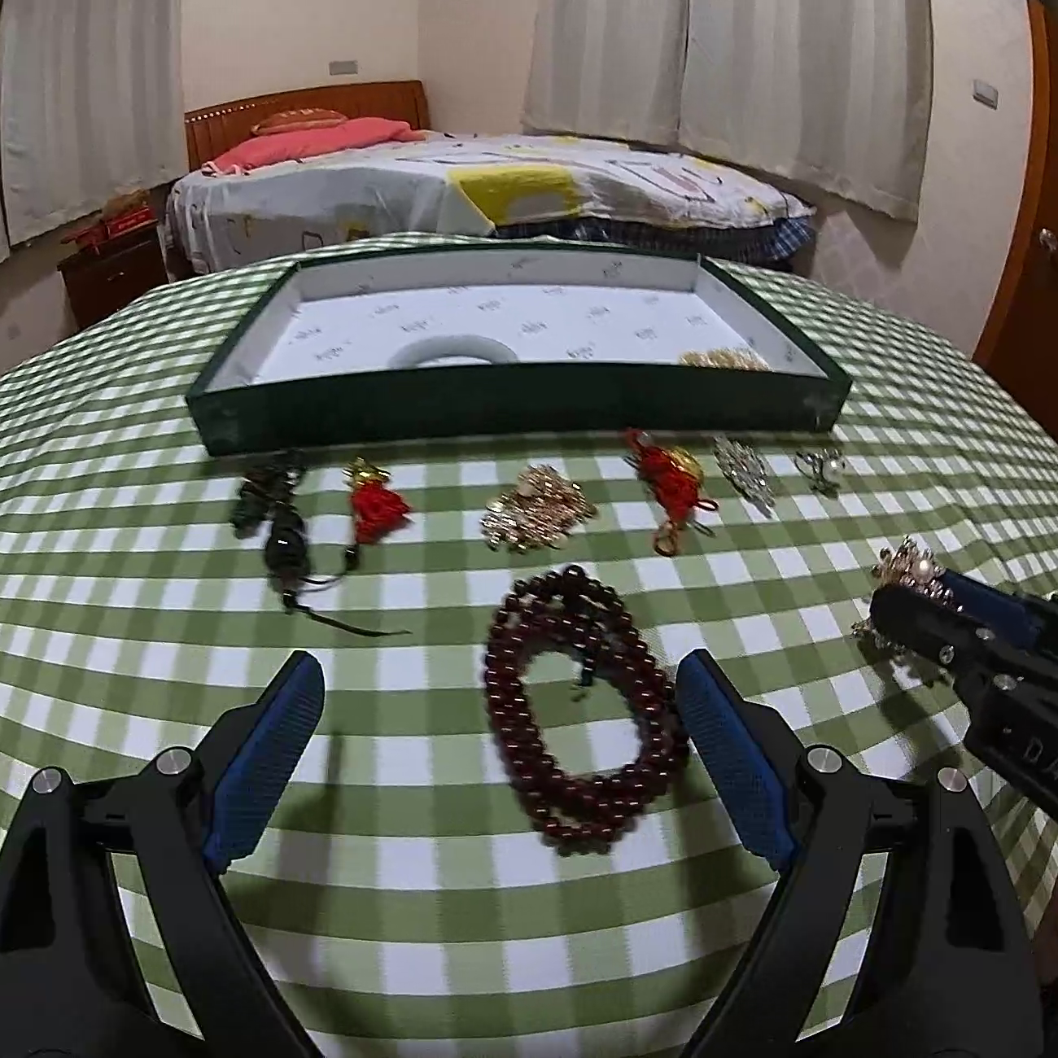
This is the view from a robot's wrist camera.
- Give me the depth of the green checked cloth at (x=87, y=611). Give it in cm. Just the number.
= 14.7
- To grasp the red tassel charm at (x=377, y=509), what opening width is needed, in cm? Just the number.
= 1.8
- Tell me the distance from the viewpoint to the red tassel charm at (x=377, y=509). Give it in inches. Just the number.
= 7.0
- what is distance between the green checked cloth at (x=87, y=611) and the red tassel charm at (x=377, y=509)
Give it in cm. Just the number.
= 13.0
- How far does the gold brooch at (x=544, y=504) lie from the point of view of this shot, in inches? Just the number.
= 7.2
